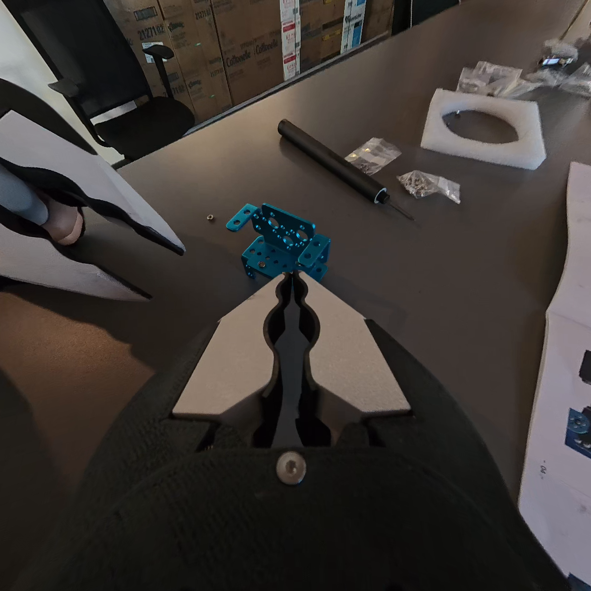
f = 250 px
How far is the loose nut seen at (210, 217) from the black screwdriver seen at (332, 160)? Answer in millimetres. They're about 133 millimetres apart.
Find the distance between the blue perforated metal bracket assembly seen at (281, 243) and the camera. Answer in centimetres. The depth is 16.9 centimetres.
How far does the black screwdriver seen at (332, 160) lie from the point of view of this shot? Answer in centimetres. Somewhere near 24.7 centimetres.
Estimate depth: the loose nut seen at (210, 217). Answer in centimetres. That's 23.0 centimetres.
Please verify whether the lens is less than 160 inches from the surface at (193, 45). Yes.
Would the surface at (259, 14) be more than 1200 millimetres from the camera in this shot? Yes.
